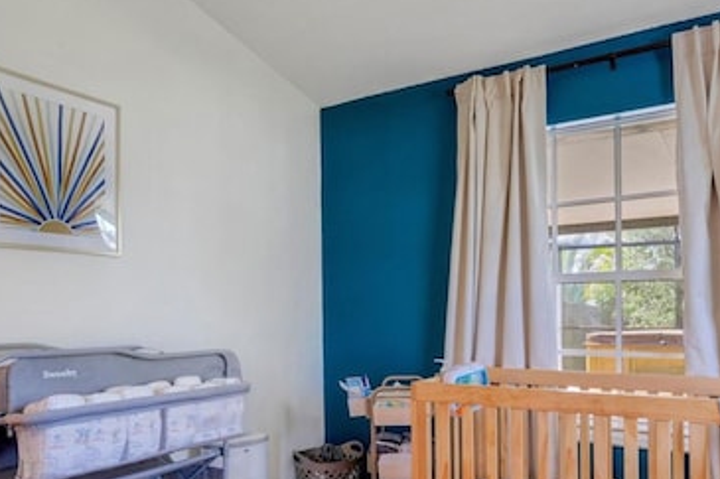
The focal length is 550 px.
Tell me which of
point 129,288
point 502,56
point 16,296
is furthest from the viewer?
point 502,56

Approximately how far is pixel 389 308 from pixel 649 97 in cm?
162

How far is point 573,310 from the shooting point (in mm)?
2624

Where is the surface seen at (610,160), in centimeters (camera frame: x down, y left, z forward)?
(-37, -120, 263)

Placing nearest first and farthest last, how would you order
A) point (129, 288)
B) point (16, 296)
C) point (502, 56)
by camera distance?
point (16, 296)
point (129, 288)
point (502, 56)

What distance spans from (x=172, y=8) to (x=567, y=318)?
92.0 inches

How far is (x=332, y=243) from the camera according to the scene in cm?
333

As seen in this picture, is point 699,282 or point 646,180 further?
point 646,180

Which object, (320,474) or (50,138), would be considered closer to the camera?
(50,138)

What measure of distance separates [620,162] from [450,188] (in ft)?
2.72

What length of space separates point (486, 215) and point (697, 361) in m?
1.12

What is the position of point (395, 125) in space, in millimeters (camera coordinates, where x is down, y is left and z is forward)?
(-623, -209, 3180)

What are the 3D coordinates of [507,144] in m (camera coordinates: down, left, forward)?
(-0.44, -0.72, 2.68)

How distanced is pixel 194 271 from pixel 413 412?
124 cm

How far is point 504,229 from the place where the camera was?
263cm

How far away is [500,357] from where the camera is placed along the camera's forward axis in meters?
2.55

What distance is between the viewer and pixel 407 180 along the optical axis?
10.2ft

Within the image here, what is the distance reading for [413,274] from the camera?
3.01 meters

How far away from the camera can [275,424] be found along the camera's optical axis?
113 inches

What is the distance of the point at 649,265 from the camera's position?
96.3 inches

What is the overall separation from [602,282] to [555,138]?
0.76m

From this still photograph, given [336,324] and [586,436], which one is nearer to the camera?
[586,436]

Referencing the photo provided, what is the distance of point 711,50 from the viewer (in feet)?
7.45
